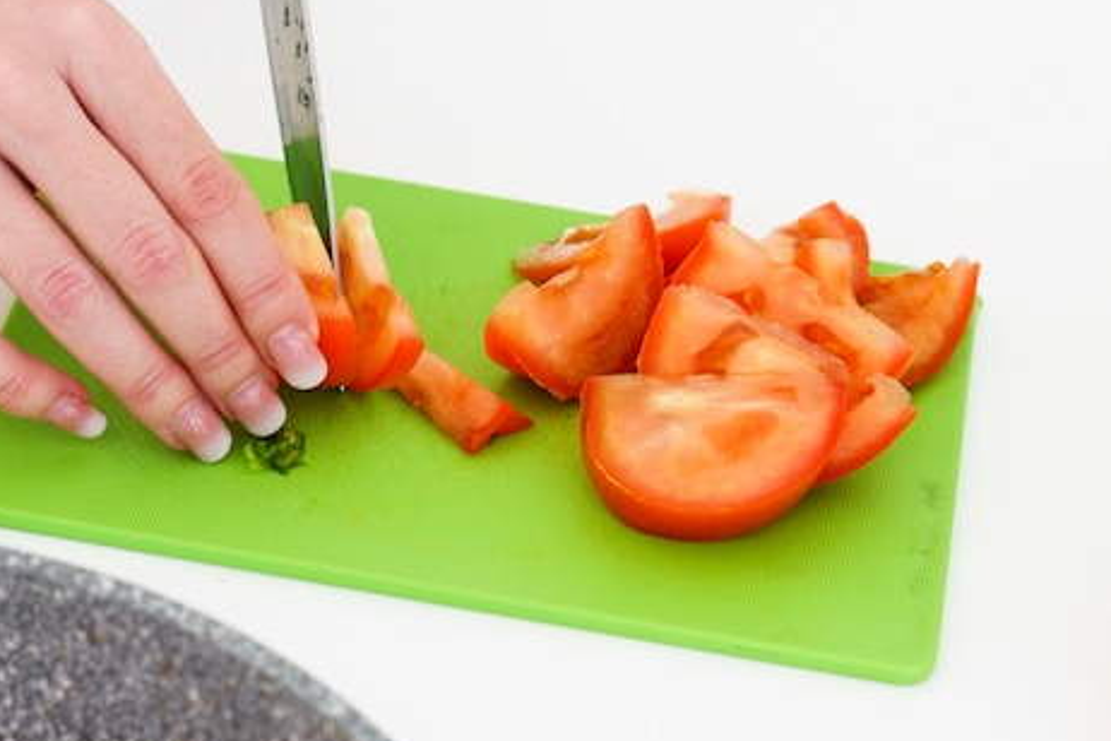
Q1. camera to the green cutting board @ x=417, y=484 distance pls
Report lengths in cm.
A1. ~78.4 cm.

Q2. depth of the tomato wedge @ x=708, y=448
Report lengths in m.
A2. ~0.758 m.

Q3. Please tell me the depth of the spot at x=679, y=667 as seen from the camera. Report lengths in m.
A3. ~0.743 m.

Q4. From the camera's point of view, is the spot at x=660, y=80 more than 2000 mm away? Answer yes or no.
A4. No.

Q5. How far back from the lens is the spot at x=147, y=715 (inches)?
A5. ~23.2 in.

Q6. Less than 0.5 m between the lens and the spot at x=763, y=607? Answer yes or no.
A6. No.

